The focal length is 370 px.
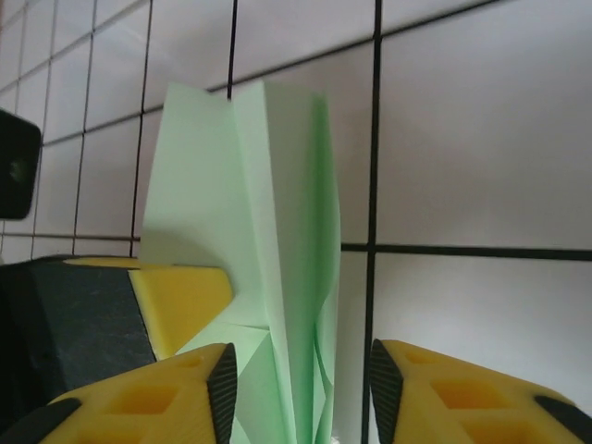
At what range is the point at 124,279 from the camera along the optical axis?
0.414 feet

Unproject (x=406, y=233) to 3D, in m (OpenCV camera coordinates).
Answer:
(0.048, 0.003, 0.157)

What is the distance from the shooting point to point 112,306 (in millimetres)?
126

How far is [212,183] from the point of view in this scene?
0.160 meters

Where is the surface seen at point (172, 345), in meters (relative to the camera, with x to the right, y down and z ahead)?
(-0.044, 0.042, 0.129)

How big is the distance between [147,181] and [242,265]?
6.14 inches

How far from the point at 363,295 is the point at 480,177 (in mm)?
70

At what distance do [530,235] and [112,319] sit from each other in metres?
0.151

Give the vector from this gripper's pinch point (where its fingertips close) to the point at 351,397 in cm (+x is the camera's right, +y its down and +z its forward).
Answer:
(2.4, 4.3, 7.2)

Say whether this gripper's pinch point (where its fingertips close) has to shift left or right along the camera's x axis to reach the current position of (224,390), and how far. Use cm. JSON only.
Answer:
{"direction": "left", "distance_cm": 1.8}

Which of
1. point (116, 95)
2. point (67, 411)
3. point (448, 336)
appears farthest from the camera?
point (116, 95)

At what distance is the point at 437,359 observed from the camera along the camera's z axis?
0.252 ft

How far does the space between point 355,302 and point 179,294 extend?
7.8 cm

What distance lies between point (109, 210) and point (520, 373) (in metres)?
0.304

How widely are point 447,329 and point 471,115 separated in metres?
0.086

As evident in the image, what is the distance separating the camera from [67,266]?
0.126 meters

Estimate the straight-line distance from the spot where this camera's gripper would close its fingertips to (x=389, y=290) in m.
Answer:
0.077

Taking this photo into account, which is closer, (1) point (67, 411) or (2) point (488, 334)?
(1) point (67, 411)

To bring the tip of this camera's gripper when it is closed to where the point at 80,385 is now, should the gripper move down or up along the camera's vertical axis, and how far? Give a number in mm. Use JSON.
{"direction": "down", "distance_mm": 21}

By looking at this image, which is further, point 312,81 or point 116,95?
point 116,95

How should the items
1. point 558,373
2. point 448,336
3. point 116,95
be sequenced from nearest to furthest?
point 558,373, point 448,336, point 116,95

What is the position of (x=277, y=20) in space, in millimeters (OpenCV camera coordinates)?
(-10, -119, 211)

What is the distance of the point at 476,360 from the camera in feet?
0.449

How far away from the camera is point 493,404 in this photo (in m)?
0.063

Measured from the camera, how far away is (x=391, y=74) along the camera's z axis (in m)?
0.167

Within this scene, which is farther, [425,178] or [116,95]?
[116,95]

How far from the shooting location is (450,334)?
143mm
